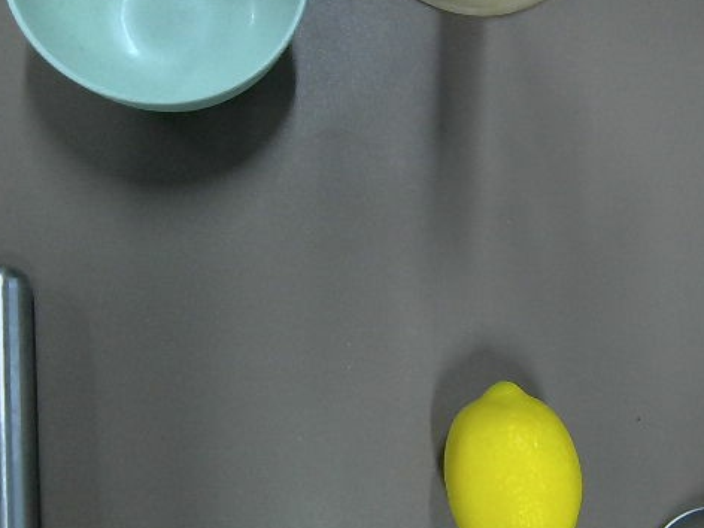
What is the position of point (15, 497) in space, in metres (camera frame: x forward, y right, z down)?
(0.320, -0.153, 0.107)

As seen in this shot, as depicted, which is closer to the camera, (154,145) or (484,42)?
(154,145)

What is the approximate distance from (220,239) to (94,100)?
9.5 cm

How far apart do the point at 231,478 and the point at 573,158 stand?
0.830ft

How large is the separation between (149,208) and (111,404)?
0.101 m

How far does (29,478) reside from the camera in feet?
1.070

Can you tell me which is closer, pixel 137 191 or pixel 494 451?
pixel 494 451

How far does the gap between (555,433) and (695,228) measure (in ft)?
0.532

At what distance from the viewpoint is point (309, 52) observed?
379 millimetres

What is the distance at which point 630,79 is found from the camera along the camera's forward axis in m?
0.395

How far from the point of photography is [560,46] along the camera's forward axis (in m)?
0.394

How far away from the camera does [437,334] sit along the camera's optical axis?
36.7 cm

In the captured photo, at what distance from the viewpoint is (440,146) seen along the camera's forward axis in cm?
37.9

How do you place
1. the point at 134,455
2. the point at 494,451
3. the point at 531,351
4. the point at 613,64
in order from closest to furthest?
the point at 494,451 < the point at 134,455 < the point at 531,351 < the point at 613,64

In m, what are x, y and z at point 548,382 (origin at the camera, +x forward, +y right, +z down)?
(0.369, 0.107, 0.065)

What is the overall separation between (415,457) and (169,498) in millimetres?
125

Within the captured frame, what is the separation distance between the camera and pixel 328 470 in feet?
1.157

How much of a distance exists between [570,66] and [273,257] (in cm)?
20.1

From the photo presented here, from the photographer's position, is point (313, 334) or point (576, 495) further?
point (313, 334)

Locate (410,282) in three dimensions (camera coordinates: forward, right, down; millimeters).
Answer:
(368, 32, 10)

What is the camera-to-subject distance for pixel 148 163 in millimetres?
363

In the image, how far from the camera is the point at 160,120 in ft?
1.203

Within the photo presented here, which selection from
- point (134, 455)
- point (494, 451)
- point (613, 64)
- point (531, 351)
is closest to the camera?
point (494, 451)
